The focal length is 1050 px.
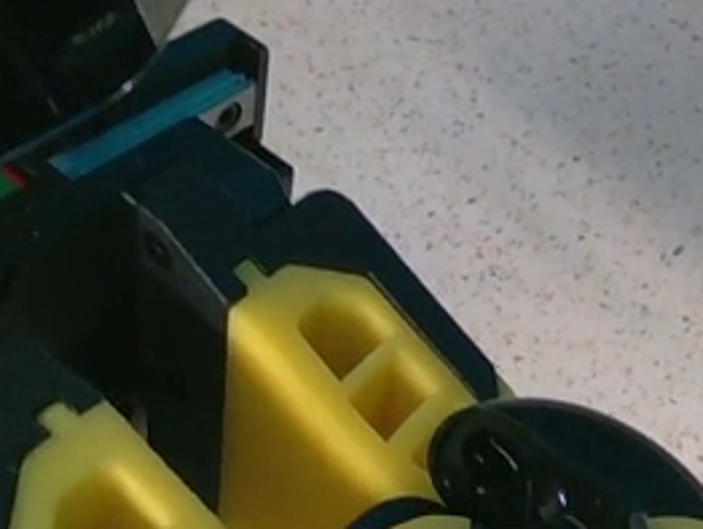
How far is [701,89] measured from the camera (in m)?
0.438

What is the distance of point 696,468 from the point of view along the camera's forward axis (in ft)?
1.230

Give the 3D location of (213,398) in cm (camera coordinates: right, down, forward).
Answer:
(-1.9, 1.8, 15.4)

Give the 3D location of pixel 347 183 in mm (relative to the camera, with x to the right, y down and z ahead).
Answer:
(-1, -37, 491)

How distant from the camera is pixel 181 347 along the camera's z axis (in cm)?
15.4

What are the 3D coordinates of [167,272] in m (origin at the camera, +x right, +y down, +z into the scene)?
(-0.024, 0.001, 0.149)

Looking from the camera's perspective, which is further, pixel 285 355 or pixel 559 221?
pixel 559 221

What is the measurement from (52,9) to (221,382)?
0.063m

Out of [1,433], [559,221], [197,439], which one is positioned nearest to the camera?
[1,433]

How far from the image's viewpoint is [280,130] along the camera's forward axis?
1.707 feet

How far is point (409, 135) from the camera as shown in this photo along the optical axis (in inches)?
19.28

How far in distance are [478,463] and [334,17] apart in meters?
0.442

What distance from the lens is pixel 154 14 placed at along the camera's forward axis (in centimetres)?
11.3

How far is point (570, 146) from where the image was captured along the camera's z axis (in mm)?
452

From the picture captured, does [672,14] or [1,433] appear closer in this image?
[1,433]

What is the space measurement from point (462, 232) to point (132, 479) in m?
0.341

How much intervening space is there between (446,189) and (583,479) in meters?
0.356

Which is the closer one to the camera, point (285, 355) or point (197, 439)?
point (285, 355)

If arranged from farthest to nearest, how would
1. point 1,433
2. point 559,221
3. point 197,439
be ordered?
1. point 559,221
2. point 197,439
3. point 1,433

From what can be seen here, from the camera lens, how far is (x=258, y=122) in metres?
0.181

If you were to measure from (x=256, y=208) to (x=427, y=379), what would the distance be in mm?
34

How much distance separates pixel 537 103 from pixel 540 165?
0.108 ft

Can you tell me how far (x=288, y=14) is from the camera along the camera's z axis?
1.816 feet
